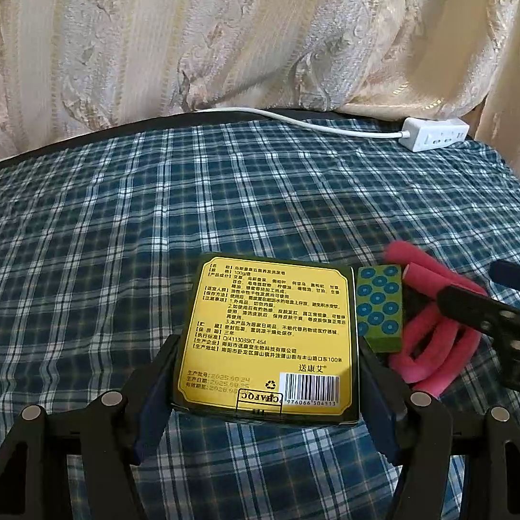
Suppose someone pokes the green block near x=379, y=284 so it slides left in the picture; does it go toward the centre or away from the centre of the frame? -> toward the centre
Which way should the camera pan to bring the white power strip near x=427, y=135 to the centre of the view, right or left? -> right
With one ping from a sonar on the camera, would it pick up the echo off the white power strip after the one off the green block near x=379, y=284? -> yes
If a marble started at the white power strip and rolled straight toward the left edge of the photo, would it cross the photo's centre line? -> yes
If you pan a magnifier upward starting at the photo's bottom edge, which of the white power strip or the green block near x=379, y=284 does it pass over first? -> the green block
